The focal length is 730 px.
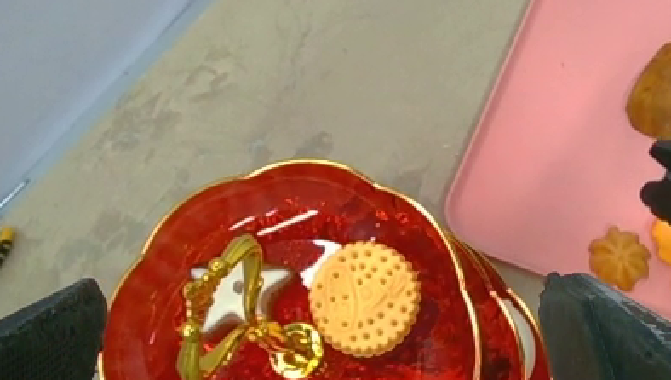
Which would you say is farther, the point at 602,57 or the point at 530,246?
the point at 602,57

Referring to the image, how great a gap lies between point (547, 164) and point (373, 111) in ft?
0.486

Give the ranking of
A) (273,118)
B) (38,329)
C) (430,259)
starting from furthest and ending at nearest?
(273,118), (430,259), (38,329)

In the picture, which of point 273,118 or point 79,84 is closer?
point 273,118

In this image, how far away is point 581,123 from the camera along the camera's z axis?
0.560 m

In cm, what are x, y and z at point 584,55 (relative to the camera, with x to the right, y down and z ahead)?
(20.2, -10.9, 58.0)

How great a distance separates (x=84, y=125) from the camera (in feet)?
2.195

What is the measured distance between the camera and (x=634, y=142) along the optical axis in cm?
54.5

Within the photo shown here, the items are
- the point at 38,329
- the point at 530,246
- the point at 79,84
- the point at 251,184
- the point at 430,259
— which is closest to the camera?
the point at 38,329

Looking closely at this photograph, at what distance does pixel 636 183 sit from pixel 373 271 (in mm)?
305

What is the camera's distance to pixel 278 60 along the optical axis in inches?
25.50

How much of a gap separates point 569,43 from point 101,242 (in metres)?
0.421

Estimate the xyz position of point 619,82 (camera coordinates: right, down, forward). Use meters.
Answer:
(0.225, -0.085, 0.565)

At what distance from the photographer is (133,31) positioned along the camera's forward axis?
2.229ft

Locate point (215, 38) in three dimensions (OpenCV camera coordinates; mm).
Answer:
(-109, -139, 671)

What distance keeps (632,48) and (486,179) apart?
0.161 meters

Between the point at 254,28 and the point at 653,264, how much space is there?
39.3cm

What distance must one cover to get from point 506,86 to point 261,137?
8.20 inches

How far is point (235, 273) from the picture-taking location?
32.6cm

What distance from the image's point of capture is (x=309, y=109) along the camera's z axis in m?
0.622

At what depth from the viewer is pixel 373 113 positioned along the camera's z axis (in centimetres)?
60.7

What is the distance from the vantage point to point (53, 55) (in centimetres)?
63.6

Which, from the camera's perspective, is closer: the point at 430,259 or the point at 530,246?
the point at 430,259
